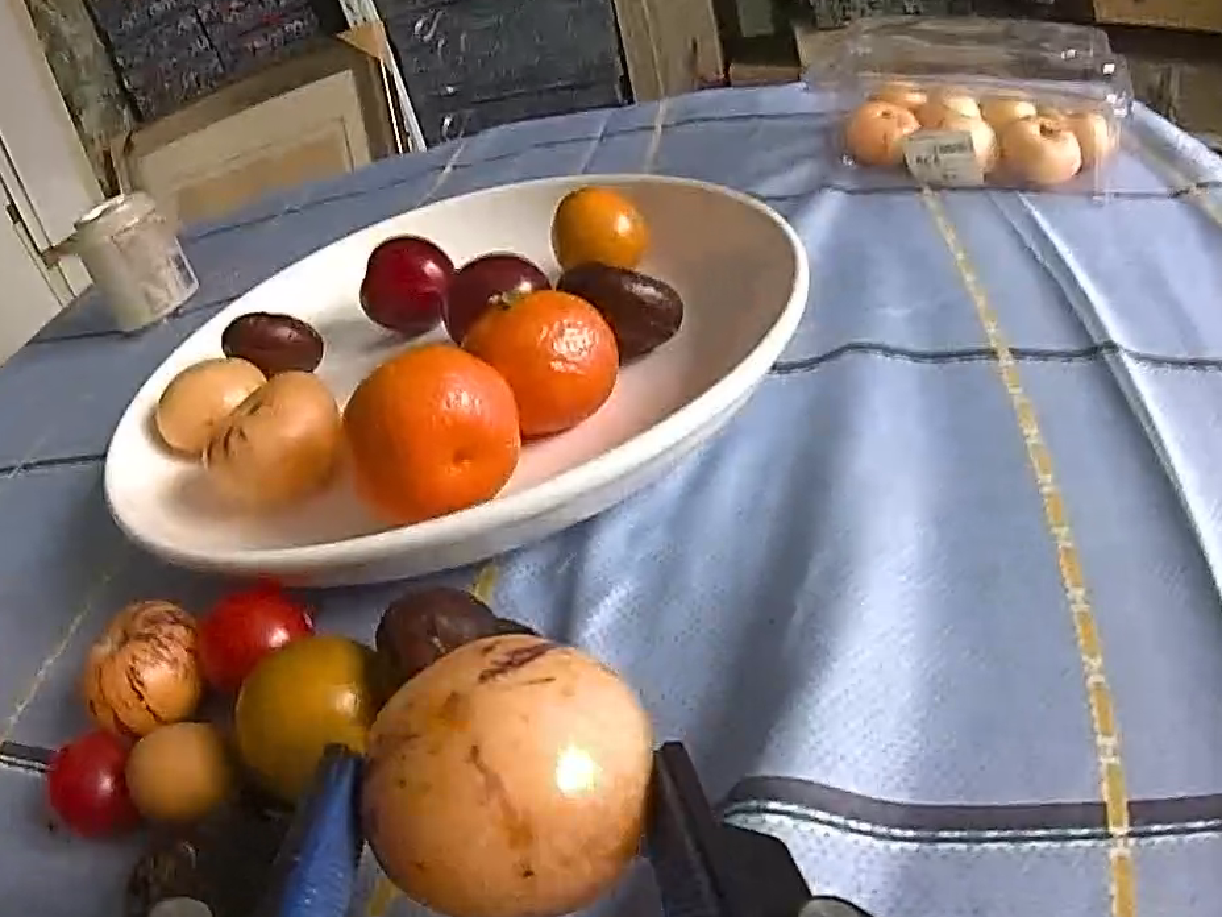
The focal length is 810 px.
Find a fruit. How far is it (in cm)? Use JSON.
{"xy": [436, 420], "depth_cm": 19.6}
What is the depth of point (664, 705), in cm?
17.4
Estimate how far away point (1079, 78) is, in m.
0.264
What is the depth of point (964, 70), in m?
0.321
